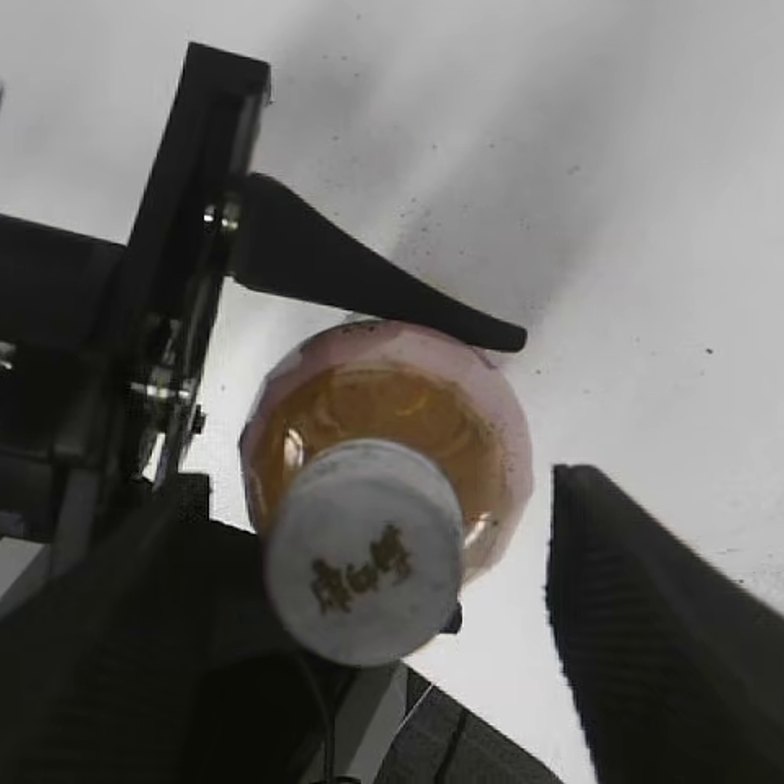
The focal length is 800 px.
Which way is the cap seen at [363, 567] from the fingertips, left or right, and how far in cm?
Answer: 0.3 centimetres to the left
